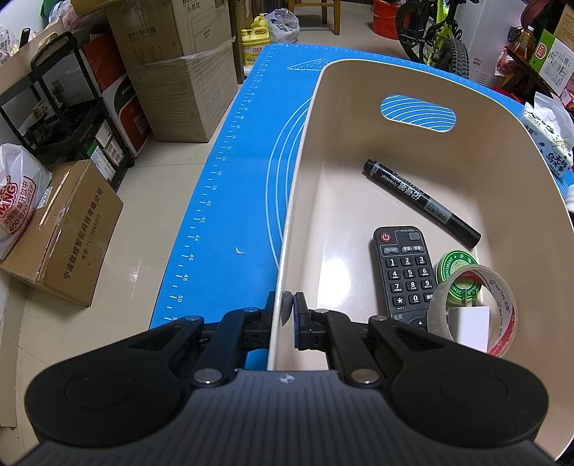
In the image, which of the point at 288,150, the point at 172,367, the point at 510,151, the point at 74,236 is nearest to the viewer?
the point at 172,367

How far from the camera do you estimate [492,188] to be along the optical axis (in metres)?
0.215

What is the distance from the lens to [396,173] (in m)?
0.253

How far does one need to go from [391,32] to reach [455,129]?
1.960 meters

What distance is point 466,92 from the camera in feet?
0.593

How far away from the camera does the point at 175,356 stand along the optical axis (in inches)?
2.58

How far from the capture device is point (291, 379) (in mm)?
58

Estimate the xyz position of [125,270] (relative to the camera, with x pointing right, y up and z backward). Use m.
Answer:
(-0.492, -0.110, -0.699)

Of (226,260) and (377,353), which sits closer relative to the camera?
(377,353)

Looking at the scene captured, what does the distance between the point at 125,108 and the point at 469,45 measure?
159.9cm

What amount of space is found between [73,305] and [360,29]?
7.922 feet

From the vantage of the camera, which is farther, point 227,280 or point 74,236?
point 74,236

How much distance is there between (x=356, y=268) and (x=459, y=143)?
173 millimetres

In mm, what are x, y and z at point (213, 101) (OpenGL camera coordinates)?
(-275, 493, -879)

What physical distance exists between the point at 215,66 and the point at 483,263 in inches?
38.59

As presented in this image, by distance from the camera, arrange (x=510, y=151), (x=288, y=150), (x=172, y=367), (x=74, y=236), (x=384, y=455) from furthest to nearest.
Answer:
(x=74, y=236) → (x=288, y=150) → (x=510, y=151) → (x=172, y=367) → (x=384, y=455)

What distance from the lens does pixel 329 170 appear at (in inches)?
10.46

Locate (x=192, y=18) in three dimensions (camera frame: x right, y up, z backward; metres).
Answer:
(-0.280, 0.636, -0.559)

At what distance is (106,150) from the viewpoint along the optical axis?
0.744m

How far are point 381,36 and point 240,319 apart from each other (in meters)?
2.223

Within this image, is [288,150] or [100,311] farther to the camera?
[100,311]

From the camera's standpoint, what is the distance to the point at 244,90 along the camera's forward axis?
35.4 cm

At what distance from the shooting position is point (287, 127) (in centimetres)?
30.9
